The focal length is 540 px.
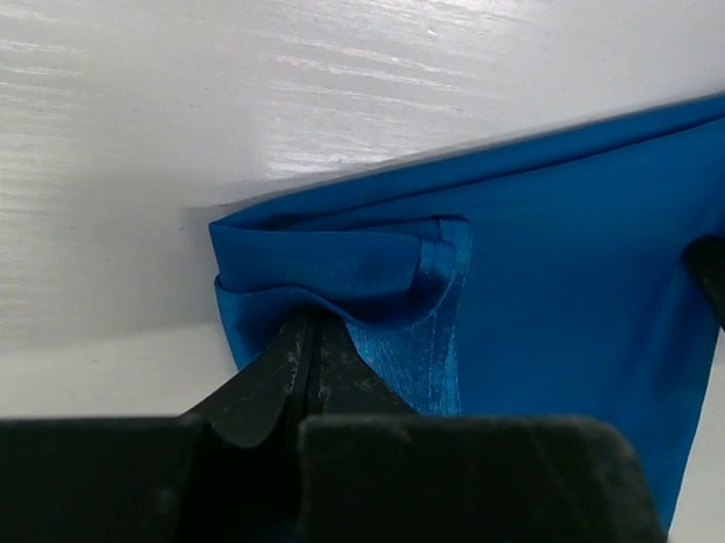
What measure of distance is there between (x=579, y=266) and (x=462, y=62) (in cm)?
8.4

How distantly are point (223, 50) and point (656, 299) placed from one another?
0.570 feet

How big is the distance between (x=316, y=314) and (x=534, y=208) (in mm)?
74

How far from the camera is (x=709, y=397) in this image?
0.26 metres

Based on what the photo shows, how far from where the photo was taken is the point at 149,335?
0.473 ft

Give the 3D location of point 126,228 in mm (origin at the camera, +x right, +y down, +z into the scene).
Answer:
(-57, -10, 127)

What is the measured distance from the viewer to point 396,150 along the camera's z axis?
5.48 inches

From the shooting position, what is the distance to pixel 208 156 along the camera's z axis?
4.88 inches

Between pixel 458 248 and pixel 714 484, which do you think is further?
pixel 714 484

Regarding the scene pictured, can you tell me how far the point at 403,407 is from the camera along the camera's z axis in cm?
8.3

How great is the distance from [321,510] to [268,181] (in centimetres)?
11.0

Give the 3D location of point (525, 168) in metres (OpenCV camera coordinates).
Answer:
(0.046, -0.029, 0.154)

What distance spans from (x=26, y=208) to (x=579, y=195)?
0.15 m

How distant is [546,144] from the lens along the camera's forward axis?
0.15 meters

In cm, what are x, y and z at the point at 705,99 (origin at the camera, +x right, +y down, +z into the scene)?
(10.1, -5.1, 16.1)

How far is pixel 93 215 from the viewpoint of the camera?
0.12 m

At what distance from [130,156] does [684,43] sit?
150mm

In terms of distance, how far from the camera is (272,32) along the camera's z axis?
0.12 meters

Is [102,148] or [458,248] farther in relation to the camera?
[458,248]

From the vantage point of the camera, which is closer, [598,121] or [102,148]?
[102,148]

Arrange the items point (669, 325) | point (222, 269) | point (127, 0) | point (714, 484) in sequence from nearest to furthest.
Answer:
point (127, 0) → point (222, 269) → point (669, 325) → point (714, 484)

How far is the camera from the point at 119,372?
147 millimetres

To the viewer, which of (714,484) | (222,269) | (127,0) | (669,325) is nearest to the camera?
(127,0)
